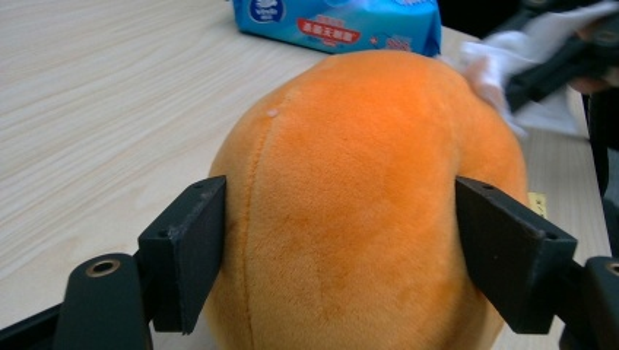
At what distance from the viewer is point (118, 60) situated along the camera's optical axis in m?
0.262

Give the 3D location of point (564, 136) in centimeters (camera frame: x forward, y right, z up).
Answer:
(28.3, 22.9, 3.5)

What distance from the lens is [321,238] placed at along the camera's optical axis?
7.6 centimetres

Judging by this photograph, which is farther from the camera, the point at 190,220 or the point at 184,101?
the point at 184,101

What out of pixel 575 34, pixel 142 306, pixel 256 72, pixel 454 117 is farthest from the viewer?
pixel 256 72

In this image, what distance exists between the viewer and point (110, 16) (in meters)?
0.312

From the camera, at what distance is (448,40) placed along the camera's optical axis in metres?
0.395

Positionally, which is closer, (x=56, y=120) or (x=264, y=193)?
(x=264, y=193)

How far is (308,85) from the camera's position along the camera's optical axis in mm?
91

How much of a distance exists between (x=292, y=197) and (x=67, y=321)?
4.8cm

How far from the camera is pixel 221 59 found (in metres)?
0.286

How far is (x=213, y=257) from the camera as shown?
7.9cm

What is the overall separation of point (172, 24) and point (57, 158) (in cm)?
19.9

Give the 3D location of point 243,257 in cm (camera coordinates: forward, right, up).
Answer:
(7.9, -1.7, -2.0)

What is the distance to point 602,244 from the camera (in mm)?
199

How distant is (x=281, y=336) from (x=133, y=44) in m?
0.300

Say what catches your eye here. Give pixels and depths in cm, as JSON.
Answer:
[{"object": "tabletop", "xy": [110, 110], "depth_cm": 21.9}, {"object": "plush ball", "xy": [365, 203], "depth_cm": 7.8}]

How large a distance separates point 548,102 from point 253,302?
6.23 inches
